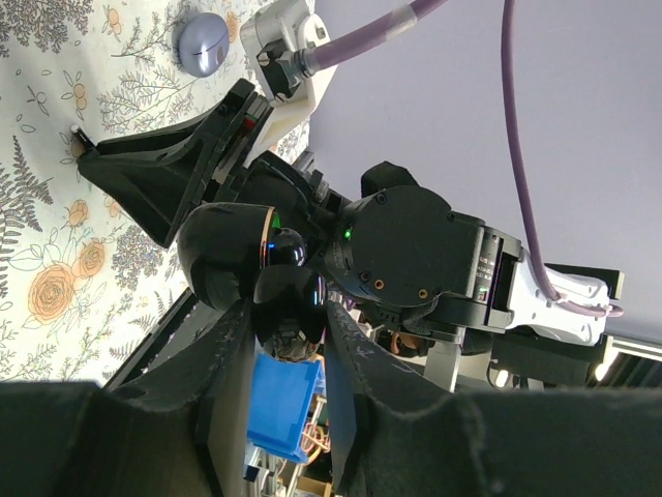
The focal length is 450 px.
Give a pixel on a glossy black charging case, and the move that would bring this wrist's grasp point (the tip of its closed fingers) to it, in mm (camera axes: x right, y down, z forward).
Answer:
[231, 254], offset (-14, -19, -22)

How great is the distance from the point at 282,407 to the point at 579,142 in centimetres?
67.3

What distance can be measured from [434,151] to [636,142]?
0.32 meters

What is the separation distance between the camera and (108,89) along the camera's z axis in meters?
0.30

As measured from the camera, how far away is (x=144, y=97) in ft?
1.13

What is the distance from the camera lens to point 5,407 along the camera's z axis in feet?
0.10

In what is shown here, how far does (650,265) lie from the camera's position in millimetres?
884

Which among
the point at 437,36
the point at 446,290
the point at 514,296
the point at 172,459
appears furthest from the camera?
the point at 437,36

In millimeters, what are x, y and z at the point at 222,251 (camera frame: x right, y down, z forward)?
(-31, 1, 126)

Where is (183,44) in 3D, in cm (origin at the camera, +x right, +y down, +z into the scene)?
(-12.6, -17.4, 36.9)

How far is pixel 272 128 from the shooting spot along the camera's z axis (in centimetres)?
22.9

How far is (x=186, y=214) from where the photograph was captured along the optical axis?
0.842 ft

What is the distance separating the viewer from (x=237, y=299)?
0.441 ft

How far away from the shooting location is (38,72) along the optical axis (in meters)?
0.24

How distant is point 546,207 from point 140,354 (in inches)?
30.06

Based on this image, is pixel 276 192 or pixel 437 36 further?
pixel 437 36

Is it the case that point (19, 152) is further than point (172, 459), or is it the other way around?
point (19, 152)

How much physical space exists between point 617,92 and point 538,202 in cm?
21.3
